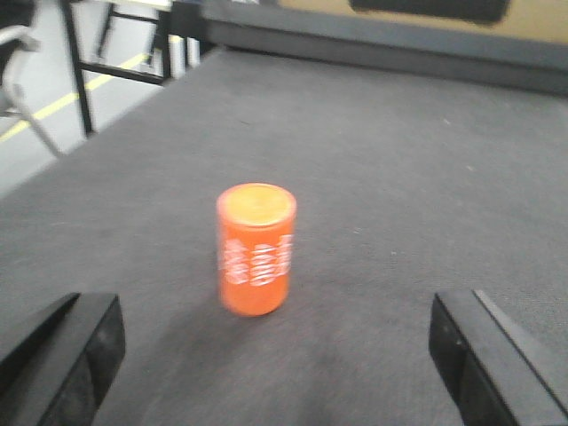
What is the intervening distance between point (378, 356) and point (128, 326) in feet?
0.527

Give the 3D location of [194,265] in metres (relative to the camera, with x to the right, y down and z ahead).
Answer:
(-0.060, 0.053, 0.332)

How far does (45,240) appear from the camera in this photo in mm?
347

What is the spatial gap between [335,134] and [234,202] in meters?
0.288

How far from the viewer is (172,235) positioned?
1.179 feet

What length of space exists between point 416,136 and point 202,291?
351mm

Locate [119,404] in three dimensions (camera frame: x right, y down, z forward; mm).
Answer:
(-85, 114, 243)

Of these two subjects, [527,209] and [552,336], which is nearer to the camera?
[552,336]

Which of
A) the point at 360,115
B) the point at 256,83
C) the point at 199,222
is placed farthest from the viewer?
the point at 256,83

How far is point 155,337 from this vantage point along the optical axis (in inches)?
10.96

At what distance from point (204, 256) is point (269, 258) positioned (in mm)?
91

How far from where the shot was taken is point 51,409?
0.074 meters

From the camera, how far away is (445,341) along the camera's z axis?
0.100 m

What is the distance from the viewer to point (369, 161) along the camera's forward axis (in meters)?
0.481

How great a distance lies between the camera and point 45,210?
0.377 meters

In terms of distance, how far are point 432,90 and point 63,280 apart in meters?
0.567

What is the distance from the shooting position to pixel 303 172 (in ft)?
1.489

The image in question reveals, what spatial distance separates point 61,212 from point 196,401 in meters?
0.213

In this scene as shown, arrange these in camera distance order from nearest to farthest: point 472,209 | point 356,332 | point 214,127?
point 356,332, point 472,209, point 214,127

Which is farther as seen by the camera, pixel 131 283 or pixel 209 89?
pixel 209 89

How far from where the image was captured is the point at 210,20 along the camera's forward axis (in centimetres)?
74.1

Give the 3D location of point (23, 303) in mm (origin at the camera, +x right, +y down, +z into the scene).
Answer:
(-167, 71, 294)
